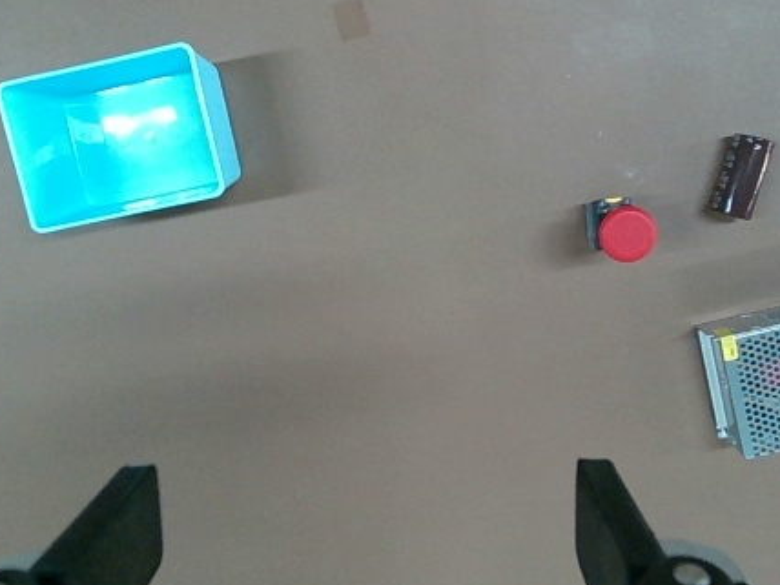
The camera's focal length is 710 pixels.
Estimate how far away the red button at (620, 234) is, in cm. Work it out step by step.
Actual span ≈ 3.9 cm
Edges: (598, 234), (656, 234)
Span in the image = 656 − 598 = 58 px
Depth = focal length × actual span / span in the image = 710 × 3.9 / 58 = 47.7 cm
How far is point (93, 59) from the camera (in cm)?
55.0
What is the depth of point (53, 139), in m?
0.532
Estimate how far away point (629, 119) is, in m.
0.541
